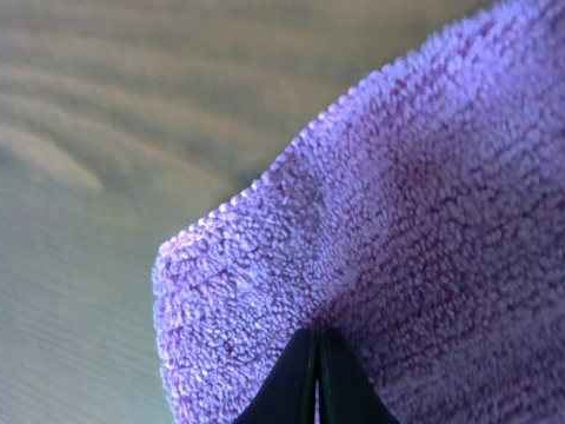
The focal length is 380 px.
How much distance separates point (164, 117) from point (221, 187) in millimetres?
27

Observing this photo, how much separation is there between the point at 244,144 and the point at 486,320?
70 millimetres

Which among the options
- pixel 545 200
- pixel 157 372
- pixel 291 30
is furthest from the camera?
pixel 157 372

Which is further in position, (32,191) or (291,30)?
(32,191)

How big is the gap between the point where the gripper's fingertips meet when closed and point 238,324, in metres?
0.020

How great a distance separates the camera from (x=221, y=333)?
0.103 metres

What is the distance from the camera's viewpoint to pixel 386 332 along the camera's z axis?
0.083m

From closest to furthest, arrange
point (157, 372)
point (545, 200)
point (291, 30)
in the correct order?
point (545, 200), point (291, 30), point (157, 372)

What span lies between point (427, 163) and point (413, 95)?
0.046ft

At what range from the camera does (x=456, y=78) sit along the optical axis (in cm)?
7.2

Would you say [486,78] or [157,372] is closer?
[486,78]

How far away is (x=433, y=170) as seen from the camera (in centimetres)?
7.6

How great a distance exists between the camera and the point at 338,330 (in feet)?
0.289

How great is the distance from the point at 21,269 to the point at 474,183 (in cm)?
15.1

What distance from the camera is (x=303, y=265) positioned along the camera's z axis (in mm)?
90

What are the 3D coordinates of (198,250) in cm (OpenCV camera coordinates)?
(-2.2, 1.0, 10.3)

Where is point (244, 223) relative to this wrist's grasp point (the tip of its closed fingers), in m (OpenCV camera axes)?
(-0.017, -0.031, 0.001)

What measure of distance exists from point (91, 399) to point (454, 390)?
11.9 cm

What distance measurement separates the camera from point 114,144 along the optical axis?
0.390 ft

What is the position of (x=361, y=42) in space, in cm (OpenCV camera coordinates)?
(1.8, -3.8, 8.5)

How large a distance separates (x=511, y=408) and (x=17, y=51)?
0.571 feet

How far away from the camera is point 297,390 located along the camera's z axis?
0.209ft

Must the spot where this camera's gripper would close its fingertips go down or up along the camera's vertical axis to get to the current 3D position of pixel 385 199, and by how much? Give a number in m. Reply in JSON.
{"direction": "up", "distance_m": 0.037}

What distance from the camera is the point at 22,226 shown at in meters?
0.141

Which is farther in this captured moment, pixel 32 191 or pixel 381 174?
pixel 32 191

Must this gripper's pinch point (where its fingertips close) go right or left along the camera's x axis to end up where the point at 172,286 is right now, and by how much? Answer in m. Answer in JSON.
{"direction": "left", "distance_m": 0.038}

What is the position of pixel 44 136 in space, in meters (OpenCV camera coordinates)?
(-0.078, -0.025, 0.132)
